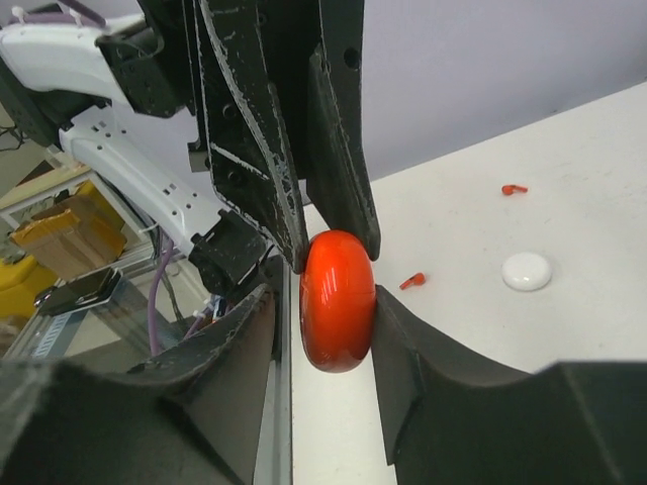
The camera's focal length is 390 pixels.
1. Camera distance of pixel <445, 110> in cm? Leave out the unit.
73.7
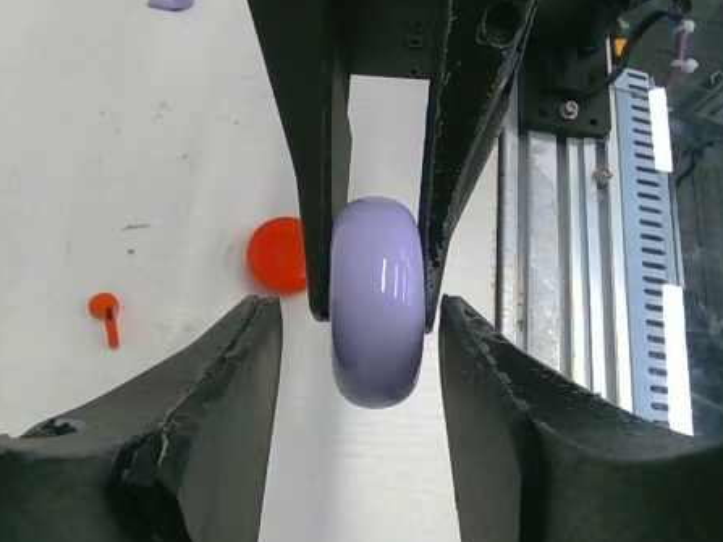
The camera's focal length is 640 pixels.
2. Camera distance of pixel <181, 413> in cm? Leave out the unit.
8.2
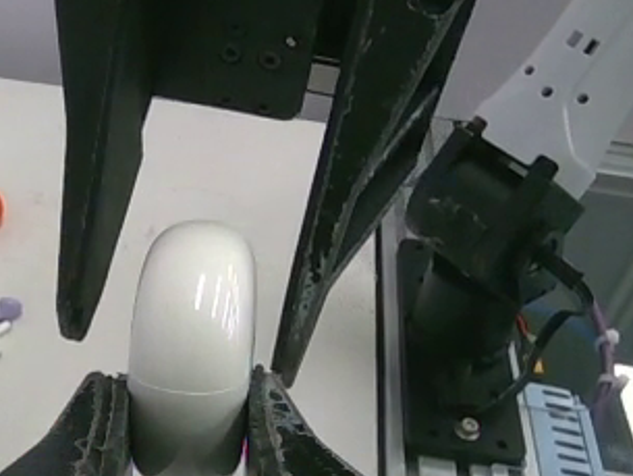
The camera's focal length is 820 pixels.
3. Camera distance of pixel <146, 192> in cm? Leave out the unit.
63.7
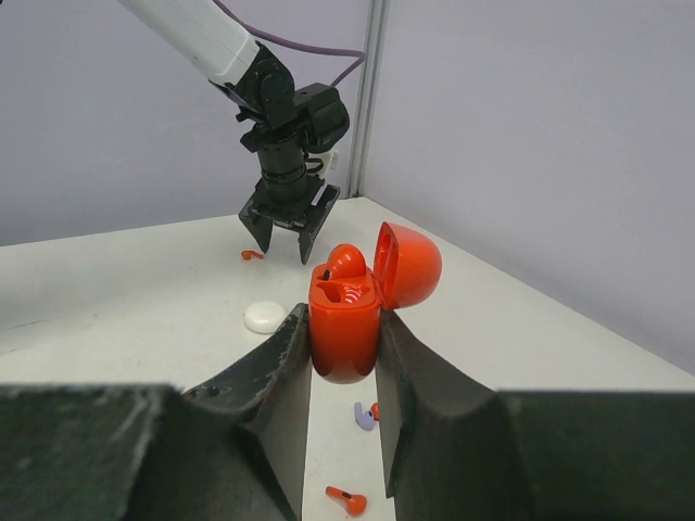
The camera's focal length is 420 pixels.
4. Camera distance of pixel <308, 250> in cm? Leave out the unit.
60.1
